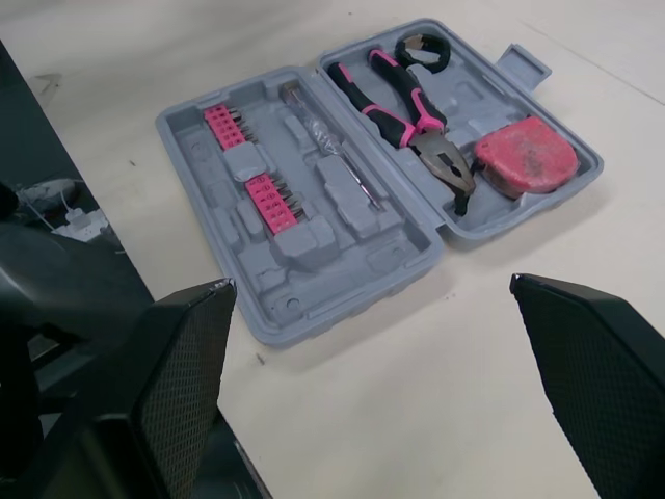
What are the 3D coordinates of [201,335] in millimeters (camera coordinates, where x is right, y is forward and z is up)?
(-26, 80, -16)

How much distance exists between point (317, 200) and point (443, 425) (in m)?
0.152

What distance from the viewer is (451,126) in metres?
0.299

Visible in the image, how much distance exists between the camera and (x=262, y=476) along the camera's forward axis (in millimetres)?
201

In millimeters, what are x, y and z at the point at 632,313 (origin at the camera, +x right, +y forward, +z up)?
(50, 68, -10)

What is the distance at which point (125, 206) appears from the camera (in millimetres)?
285

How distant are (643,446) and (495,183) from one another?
232mm

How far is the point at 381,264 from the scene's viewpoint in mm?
245

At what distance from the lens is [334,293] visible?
23.8 centimetres

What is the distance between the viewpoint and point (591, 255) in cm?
25.9

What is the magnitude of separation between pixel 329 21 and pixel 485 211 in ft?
0.873

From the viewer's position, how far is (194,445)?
74mm

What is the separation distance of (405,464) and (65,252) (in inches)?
13.16

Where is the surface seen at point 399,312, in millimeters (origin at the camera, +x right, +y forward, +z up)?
(39, 241, -36)

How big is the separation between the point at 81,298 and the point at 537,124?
1.291ft

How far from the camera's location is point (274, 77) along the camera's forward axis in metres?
0.320

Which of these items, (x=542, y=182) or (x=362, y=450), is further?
(x=542, y=182)

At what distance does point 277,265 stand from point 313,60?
21.8 centimetres

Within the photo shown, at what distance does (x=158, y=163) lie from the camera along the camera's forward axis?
0.998 ft

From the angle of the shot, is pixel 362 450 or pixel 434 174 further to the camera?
pixel 434 174

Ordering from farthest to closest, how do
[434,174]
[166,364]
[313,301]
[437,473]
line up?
[434,174], [313,301], [437,473], [166,364]

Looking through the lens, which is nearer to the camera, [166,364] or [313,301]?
[166,364]

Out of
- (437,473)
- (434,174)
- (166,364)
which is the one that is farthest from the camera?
(434,174)
